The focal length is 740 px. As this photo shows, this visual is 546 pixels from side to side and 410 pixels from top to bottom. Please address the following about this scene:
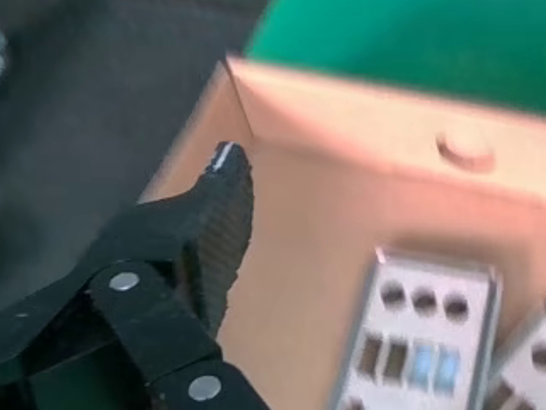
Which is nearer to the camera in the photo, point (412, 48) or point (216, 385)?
point (216, 385)

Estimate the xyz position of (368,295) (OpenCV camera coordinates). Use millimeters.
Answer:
(35, 32, 268)

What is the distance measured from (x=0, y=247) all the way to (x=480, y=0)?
0.241 m

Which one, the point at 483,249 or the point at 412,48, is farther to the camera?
the point at 412,48

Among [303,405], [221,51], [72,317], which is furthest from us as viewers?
[221,51]

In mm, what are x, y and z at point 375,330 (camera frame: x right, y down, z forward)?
(36, 43, 259)

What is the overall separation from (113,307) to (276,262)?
0.172m

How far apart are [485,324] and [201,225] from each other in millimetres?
148

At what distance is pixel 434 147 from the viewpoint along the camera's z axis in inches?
10.51

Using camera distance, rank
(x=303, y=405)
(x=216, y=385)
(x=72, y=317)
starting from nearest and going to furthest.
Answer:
(x=216, y=385) < (x=72, y=317) < (x=303, y=405)

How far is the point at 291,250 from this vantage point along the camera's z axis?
0.284 m

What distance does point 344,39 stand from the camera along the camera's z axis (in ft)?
1.077

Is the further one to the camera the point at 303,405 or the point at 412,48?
the point at 412,48

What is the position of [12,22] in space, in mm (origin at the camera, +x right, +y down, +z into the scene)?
(-139, -101, 434)

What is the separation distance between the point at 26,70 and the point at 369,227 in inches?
8.78

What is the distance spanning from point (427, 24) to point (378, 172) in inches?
3.17

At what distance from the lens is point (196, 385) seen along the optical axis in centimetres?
9.4

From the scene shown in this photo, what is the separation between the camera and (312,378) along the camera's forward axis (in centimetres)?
26.0

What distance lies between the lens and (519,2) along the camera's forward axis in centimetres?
31.7

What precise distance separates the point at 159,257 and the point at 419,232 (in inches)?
6.53

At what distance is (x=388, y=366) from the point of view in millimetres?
252

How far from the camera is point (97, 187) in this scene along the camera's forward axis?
367mm

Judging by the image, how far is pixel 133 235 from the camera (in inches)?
5.21
